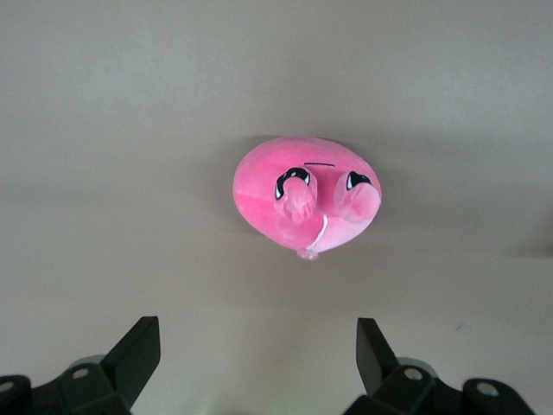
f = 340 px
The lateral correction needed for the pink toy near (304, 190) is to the right.
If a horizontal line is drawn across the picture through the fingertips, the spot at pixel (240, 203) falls above it.
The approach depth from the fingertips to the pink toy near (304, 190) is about 160 mm.
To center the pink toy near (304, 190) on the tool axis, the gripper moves 34 mm right and 68 mm up.
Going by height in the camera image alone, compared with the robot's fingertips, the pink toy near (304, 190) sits higher.
